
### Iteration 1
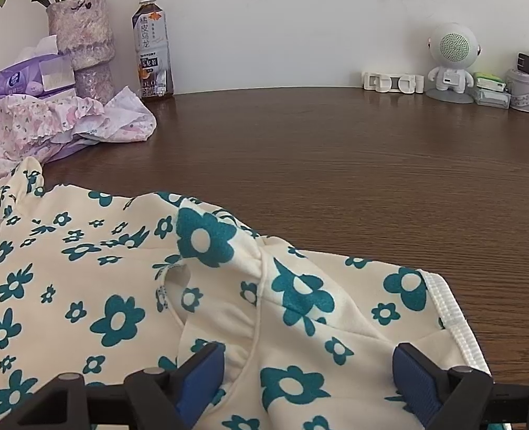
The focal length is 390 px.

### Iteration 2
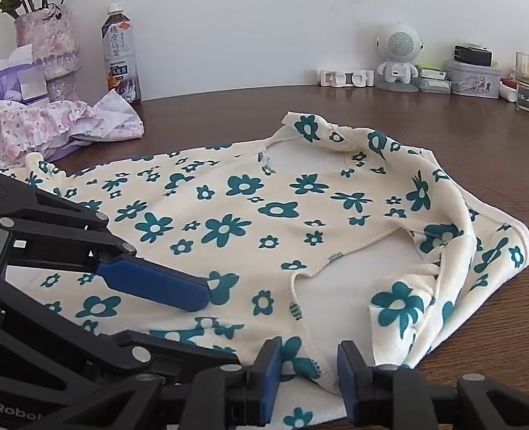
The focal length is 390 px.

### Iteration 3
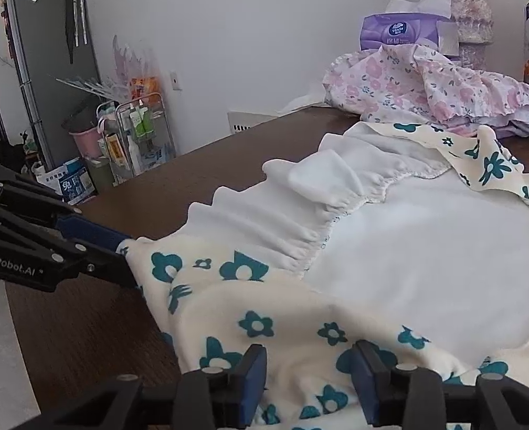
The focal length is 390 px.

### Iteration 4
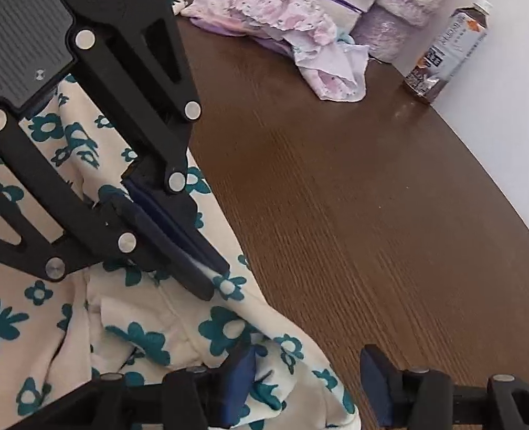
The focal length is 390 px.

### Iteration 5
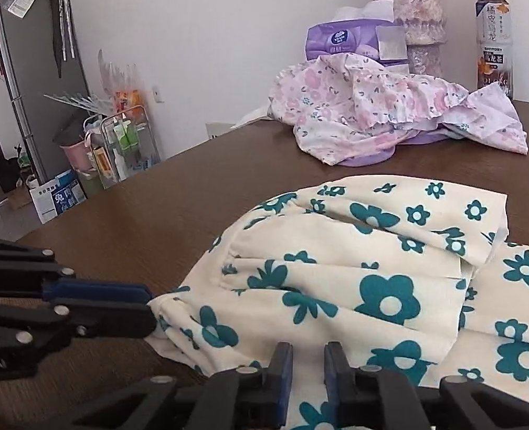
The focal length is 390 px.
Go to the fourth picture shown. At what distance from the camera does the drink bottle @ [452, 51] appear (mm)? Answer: Approximately 541 mm
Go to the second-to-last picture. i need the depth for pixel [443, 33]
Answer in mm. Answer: Approximately 542 mm
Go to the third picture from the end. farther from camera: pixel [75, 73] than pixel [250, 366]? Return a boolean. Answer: True
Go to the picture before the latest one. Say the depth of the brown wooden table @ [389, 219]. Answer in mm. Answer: Approximately 324 mm
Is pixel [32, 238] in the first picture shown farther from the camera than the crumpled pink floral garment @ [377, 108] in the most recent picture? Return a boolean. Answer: False
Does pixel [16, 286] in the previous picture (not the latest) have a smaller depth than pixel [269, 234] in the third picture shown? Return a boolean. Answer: True
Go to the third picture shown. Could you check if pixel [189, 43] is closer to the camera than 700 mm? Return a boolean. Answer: False
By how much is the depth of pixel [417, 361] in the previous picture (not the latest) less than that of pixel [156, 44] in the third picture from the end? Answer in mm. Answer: 1479 mm
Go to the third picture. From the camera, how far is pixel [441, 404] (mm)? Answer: Approximately 70 mm
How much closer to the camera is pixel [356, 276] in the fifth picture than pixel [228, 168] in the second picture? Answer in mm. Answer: 179 mm
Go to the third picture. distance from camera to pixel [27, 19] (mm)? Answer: Approximately 2111 mm
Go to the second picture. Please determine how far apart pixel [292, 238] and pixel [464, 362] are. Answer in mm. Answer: Approximately 135 mm
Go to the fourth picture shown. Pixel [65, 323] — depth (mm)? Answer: Approximately 152 mm
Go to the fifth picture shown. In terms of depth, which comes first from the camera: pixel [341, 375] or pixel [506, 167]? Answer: Pixel [341, 375]
